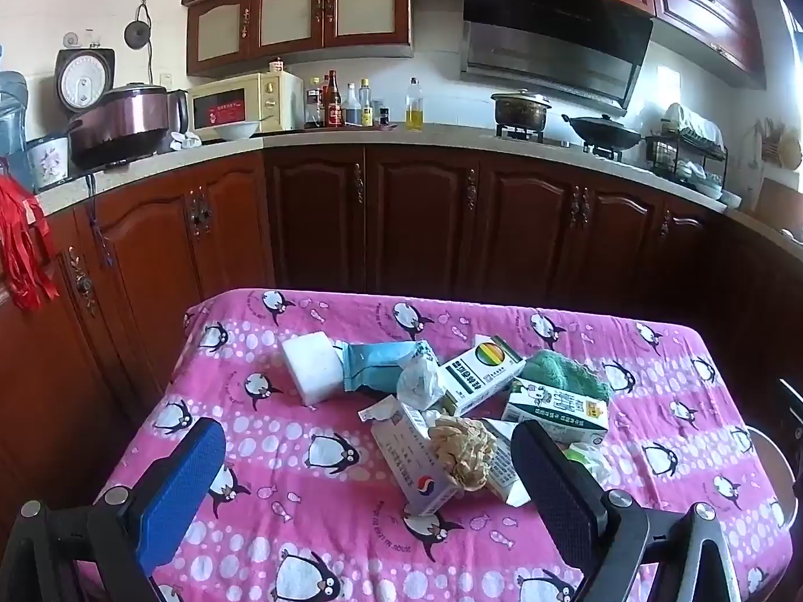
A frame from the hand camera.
Considering the gripper fingers open to 100 millimeters, is the white sponge block @ <314, 361> too wide to fit between them? -> No.
Measured from the camera's view, what's the offset of the teal packet @ <371, 364> from the white sponge block @ <314, 361> in left/right, up/down and forward/back? -> 67 millimeters right, 1 millimeter down and 22 millimeters back.
